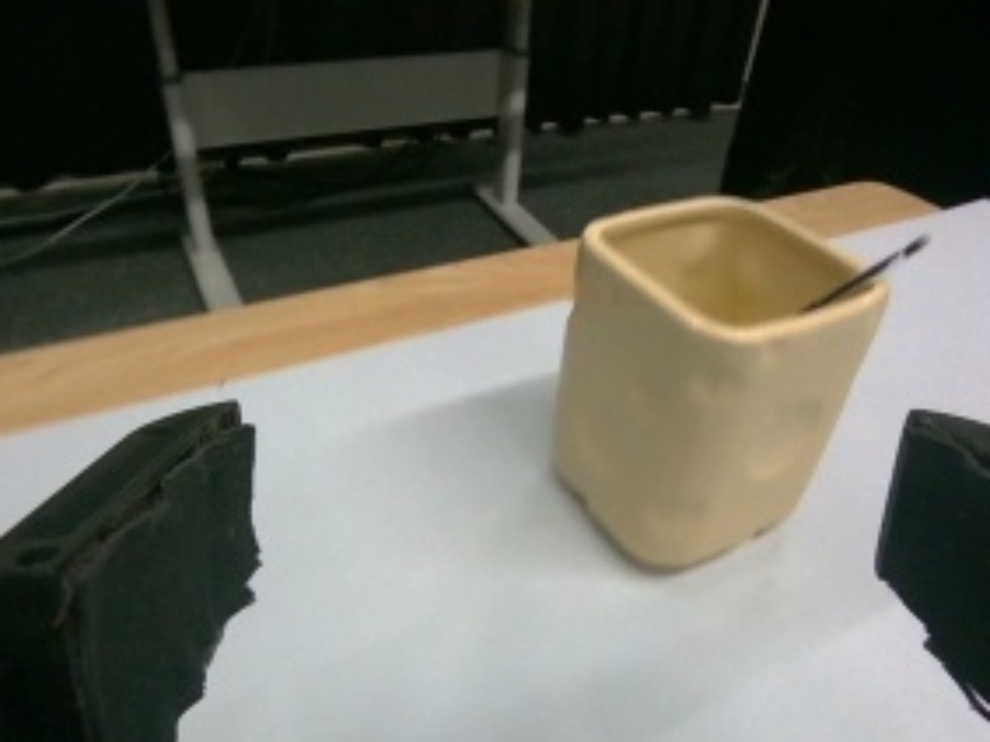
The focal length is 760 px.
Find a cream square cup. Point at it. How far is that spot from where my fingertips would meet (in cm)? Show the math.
Where the fingertips would meet: pixel (561, 471), depth ≈ 11.4 cm
Cream square cup: pixel (704, 376), depth ≈ 22.6 cm
Forward = object depth − fingertip depth = 22.6 − 11.4 = 11.2 cm
Right of the fingertips ≈ 5.2 cm
Down from the fingertips ≈ -2.1 cm
Distance = √(forward² + right² + down²) = √(11.2² + 5.2² + (-2.1)²) = 12.5 cm
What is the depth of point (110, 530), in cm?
6.8
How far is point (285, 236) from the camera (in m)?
1.788
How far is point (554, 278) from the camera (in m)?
0.501
